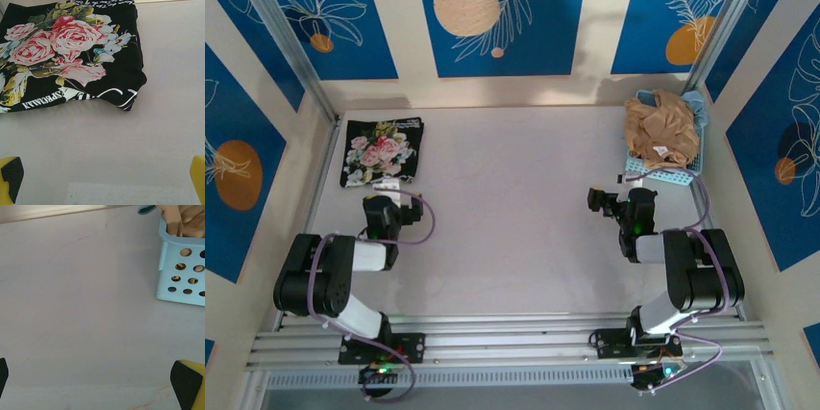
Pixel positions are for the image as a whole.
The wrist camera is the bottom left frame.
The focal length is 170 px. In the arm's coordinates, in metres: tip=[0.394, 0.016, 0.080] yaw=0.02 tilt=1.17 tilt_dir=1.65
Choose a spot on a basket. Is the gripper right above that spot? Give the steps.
Basket: at (190, 277)
Going straight down, the gripper lands at: (98, 395)
Offset right in the picture ≈ 0.094 m
Offset up in the picture ≈ 0.089 m
Picture right, in the arm's axes = (cos(yaw), sin(yaw)) = (cos(0.02), sin(0.02)) = (1.000, 0.020)
Picture up, in the arm's axes = (-sin(yaw), cos(yaw)) = (-0.020, 1.000)
Move = offset right × picture right + offset up × picture up = 0.094 × (1.000, 0.020) + 0.089 × (-0.020, 1.000) = (0.092, 0.091) m
Target = tip + move = (0.394, 0.016) + (0.092, 0.091) = (0.486, 0.107) m
Length of the move = √(0.092² + 0.091²) = 0.129 m
Lined up (within 0.02 m)? 0.129 ≥ 0.02, so no
